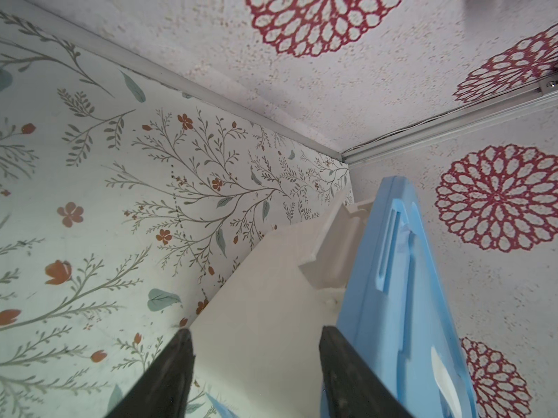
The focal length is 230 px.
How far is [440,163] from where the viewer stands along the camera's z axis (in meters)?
0.59

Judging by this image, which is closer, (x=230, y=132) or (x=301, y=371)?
(x=301, y=371)

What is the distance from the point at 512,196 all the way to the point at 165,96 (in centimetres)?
66.8

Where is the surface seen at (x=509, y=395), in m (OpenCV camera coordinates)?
(0.464, 0.354, 0.519)

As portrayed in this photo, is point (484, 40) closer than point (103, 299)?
No

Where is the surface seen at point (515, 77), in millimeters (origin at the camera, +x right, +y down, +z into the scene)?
(427, -223, 461)

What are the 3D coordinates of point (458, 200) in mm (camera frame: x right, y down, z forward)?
(408, -18, 571)

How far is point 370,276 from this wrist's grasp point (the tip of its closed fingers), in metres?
0.08

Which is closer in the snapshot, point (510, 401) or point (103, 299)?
point (103, 299)

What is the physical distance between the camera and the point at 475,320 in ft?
1.81

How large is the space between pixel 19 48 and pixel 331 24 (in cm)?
29.5

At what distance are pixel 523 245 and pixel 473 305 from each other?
151mm

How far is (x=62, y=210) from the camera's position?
162mm

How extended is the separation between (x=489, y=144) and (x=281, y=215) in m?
0.50

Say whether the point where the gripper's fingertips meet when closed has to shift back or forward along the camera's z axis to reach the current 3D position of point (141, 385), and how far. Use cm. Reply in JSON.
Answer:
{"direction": "back", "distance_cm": 3.1}

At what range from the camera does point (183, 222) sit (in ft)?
0.78

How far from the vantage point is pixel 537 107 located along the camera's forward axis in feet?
1.64

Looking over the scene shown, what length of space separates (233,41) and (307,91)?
0.16 metres

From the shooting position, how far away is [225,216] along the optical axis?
0.28m

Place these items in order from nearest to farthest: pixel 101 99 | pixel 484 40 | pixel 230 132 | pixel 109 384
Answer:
1. pixel 109 384
2. pixel 101 99
3. pixel 230 132
4. pixel 484 40

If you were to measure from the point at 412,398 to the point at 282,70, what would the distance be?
354 mm

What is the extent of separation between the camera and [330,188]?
1.783ft

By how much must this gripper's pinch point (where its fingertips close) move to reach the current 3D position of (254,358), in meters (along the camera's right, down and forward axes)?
(-0.009, 0.046, 0.065)

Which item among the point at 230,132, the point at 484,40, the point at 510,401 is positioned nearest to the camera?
the point at 230,132

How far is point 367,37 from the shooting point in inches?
12.09

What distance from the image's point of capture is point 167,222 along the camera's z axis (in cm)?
22.5

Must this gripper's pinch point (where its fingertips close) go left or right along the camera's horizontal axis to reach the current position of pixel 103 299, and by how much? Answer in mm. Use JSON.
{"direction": "left", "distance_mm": 129}
